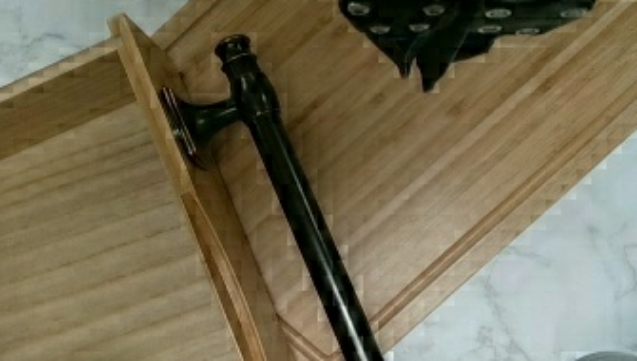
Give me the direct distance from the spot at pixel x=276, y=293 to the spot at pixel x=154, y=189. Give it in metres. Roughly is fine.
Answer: 0.12 metres
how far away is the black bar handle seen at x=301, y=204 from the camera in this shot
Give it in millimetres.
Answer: 361 millimetres
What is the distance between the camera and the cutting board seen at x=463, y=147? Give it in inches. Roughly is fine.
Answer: 17 inches
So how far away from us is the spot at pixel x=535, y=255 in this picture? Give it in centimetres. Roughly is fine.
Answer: 44 centimetres
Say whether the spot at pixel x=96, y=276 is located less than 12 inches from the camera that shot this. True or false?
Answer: false
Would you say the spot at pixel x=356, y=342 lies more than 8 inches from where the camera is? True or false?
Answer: true
